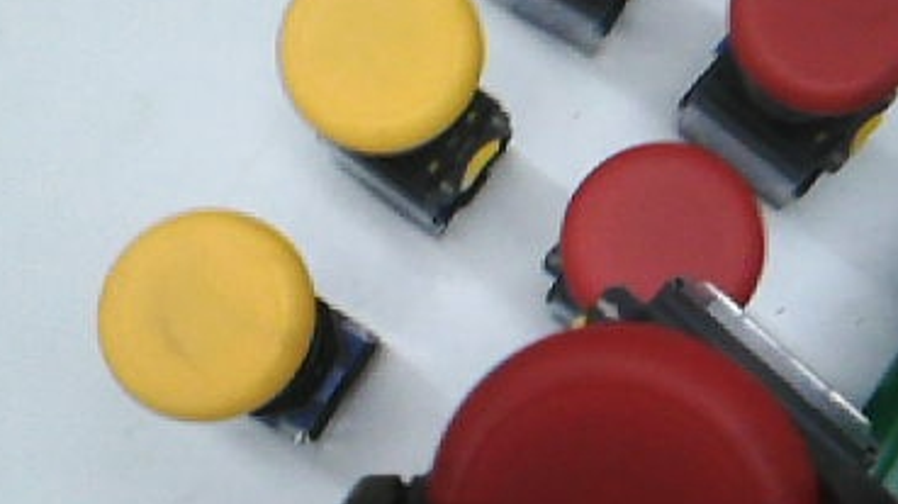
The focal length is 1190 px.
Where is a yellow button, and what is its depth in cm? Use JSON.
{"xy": [208, 295], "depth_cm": 21.6}
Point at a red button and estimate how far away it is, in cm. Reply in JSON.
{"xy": [624, 485], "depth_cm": 11.2}
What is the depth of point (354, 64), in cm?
22.3
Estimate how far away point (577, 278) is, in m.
0.22
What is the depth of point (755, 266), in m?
0.22
